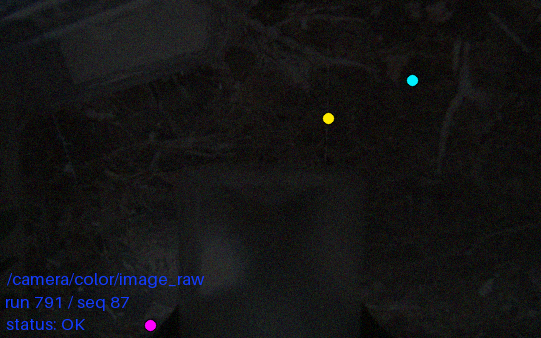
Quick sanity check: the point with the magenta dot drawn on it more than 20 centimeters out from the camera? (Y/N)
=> N
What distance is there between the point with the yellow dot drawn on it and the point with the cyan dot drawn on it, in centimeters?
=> 5
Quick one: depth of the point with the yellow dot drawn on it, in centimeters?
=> 10
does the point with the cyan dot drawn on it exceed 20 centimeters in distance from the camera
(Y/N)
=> N
